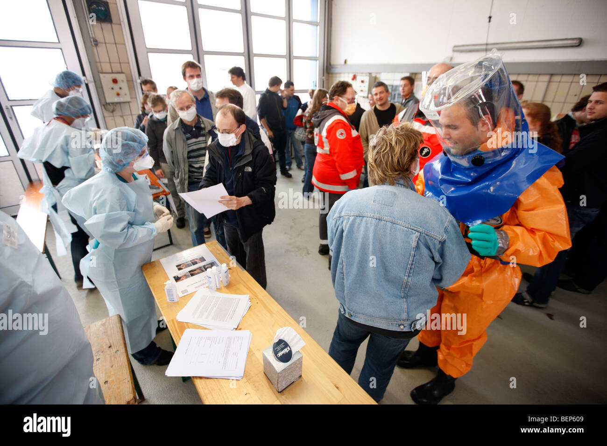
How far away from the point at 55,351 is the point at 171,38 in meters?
5.99

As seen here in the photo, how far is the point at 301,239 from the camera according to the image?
3648 mm

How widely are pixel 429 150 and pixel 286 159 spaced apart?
4.87m

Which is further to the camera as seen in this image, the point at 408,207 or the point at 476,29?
the point at 476,29

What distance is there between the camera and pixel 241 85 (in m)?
3.93

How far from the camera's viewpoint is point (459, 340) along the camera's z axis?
1576 mm

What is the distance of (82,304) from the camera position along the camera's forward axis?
2.53 metres

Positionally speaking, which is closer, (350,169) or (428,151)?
(428,151)

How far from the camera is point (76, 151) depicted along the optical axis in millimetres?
2449

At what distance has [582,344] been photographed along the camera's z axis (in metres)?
2.22

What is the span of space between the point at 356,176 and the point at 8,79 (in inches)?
207

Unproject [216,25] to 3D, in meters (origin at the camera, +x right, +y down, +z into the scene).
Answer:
(-1.78, -4.04, 5.56)

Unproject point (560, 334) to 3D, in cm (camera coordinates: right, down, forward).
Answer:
(219, 95, 231)

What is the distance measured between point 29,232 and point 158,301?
194 cm

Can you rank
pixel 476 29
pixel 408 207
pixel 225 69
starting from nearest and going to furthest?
1. pixel 408 207
2. pixel 476 29
3. pixel 225 69

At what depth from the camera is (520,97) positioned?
11.0ft

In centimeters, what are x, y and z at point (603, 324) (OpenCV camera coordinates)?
(267, 90, 242)

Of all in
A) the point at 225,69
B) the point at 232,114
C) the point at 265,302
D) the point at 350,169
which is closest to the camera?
the point at 265,302

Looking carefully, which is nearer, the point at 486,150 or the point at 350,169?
the point at 486,150

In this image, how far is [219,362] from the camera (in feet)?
3.80

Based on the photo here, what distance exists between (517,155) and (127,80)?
572cm

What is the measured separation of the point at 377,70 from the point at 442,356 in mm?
5885

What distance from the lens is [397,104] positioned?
381 centimetres
